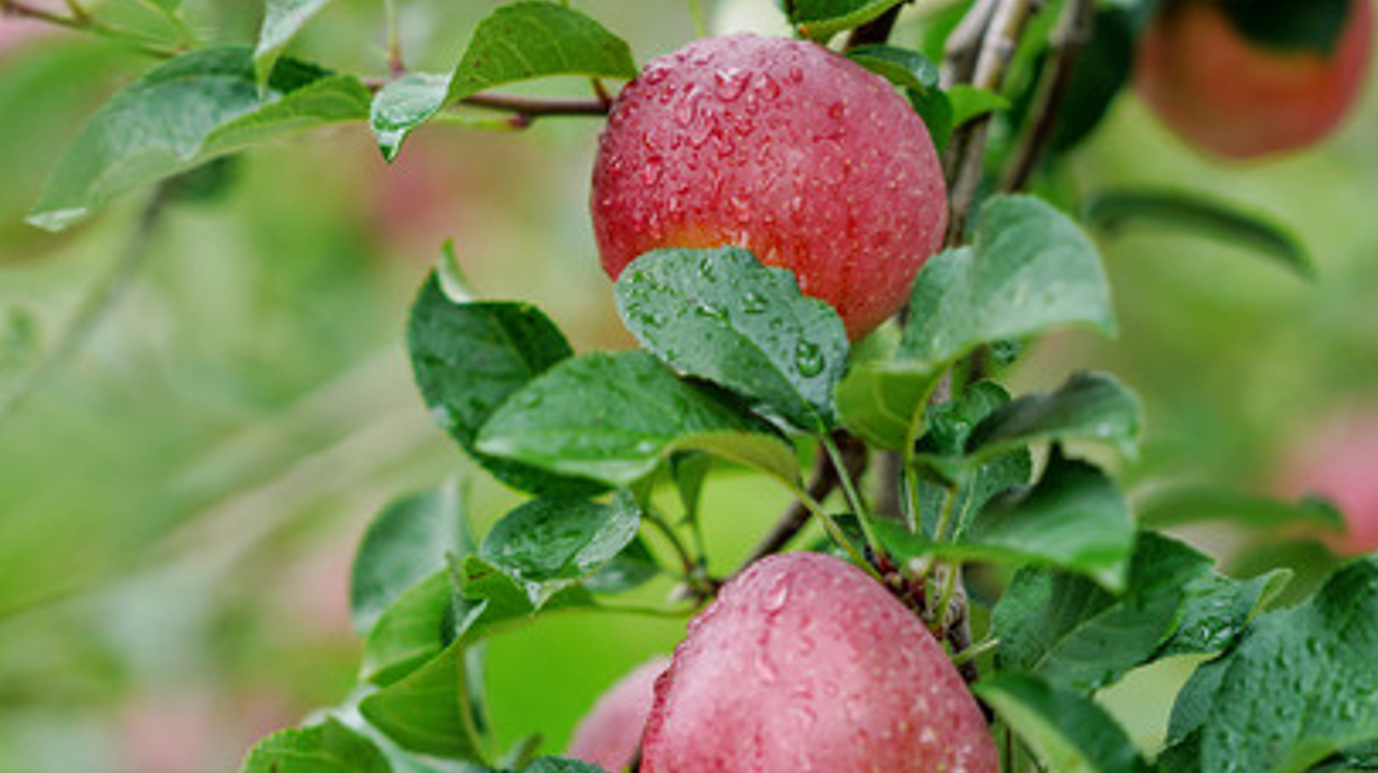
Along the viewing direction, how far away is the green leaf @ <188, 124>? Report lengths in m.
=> Approx. 0.680 meters.
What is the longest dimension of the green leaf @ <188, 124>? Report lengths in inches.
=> Approx. 3.0 inches.
